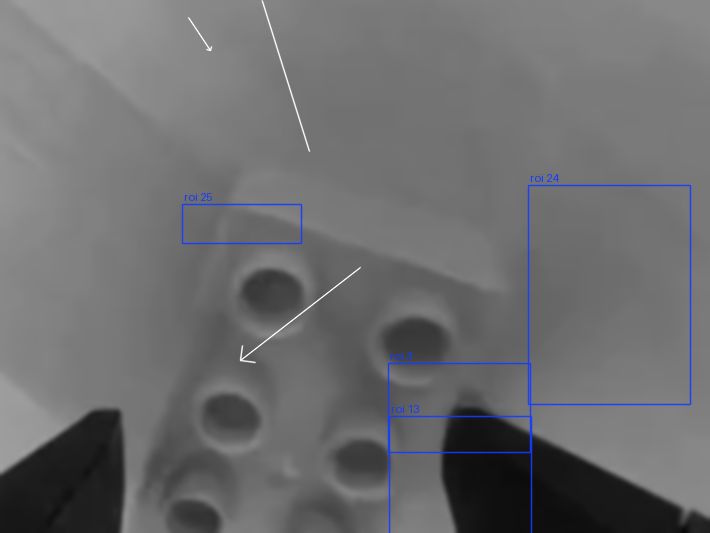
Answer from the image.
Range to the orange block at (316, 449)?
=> approximately 10.3 cm
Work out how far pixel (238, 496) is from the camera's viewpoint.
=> approximately 10.7 cm
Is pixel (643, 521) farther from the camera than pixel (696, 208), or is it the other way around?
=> pixel (696, 208)
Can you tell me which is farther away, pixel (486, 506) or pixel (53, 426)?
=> pixel (53, 426)
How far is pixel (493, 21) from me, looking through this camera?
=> approximately 10.3 cm
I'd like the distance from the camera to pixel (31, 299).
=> approximately 12.1 cm
